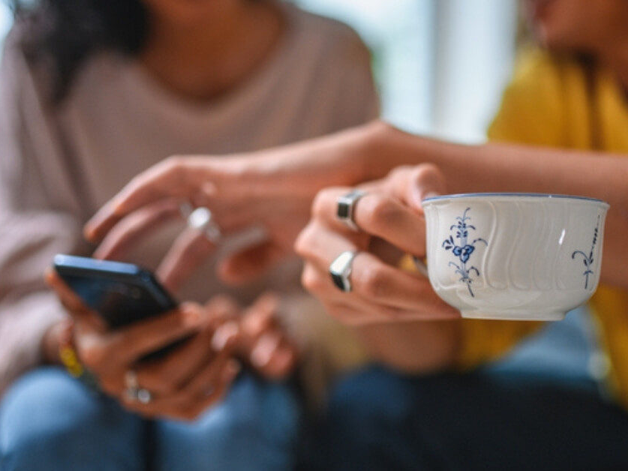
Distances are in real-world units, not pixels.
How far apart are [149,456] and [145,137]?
0.34 m

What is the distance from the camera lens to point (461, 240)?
38 cm

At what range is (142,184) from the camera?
0.58 m

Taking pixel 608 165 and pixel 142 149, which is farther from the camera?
pixel 142 149

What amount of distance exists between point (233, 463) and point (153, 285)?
244 millimetres

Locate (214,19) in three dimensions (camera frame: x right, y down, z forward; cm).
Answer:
(-10, -22, 73)

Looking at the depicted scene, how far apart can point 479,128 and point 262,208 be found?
65.5 inches

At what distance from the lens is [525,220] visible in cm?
36

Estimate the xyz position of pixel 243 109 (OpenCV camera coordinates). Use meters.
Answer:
(-0.08, -0.14, 0.77)

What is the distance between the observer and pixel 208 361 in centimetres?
71

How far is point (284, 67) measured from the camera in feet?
2.65

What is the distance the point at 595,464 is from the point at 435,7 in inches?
73.9

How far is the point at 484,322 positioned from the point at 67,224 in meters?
0.49

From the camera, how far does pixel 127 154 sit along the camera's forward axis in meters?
0.70

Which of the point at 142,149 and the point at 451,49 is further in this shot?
the point at 451,49

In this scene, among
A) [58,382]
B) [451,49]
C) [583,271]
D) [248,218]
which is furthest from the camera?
[451,49]

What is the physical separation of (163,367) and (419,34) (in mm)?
1984

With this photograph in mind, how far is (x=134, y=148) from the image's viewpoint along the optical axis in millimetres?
711

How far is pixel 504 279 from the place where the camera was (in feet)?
1.23

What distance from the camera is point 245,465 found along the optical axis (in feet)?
2.44

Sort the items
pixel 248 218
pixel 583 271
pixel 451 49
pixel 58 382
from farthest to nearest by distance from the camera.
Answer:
pixel 451 49
pixel 58 382
pixel 248 218
pixel 583 271

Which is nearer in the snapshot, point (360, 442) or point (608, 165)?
point (608, 165)

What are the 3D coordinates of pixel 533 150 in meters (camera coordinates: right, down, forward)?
(0.16, -0.06, 0.51)
